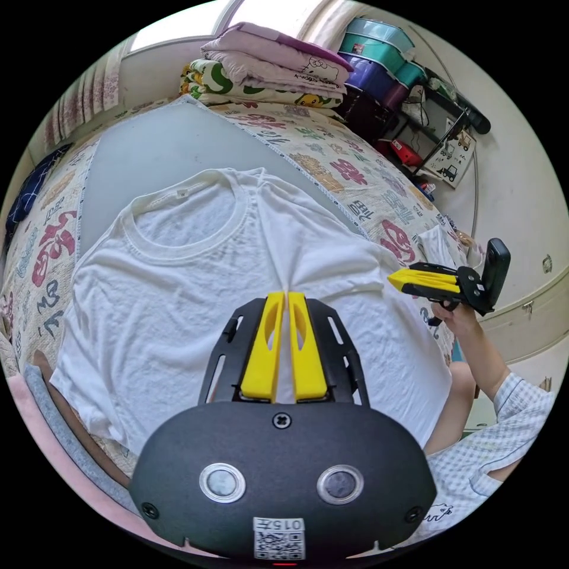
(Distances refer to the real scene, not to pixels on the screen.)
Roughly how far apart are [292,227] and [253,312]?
21.7 centimetres

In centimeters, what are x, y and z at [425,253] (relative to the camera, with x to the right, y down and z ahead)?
(47.4, -12.2, 44.3)

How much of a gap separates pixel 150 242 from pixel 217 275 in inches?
4.90

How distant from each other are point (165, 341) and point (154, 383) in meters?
0.056

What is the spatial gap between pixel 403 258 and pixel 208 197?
0.494m

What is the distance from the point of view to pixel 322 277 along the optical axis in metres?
0.262

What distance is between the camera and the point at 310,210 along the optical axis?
303mm

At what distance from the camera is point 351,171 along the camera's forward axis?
1.584 ft

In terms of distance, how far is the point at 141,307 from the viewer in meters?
0.167

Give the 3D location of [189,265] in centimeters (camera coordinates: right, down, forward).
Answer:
(-13.1, -3.3, 20.4)

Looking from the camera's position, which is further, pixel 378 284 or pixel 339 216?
pixel 339 216

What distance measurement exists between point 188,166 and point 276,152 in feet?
0.798

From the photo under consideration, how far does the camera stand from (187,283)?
0.196m

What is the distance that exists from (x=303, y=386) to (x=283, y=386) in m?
0.153

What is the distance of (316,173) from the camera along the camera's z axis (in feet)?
1.293

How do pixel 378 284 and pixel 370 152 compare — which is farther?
pixel 370 152

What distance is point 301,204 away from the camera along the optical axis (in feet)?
0.995

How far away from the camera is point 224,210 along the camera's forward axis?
251 mm

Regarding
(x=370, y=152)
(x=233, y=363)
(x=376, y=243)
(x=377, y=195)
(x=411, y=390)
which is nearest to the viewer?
(x=233, y=363)

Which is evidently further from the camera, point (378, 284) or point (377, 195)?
point (377, 195)

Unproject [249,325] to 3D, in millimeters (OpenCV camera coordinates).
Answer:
(-21, 20, 91)

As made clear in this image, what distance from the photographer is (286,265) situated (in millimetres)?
249

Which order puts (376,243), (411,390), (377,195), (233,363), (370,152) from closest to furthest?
(233,363)
(411,390)
(376,243)
(377,195)
(370,152)
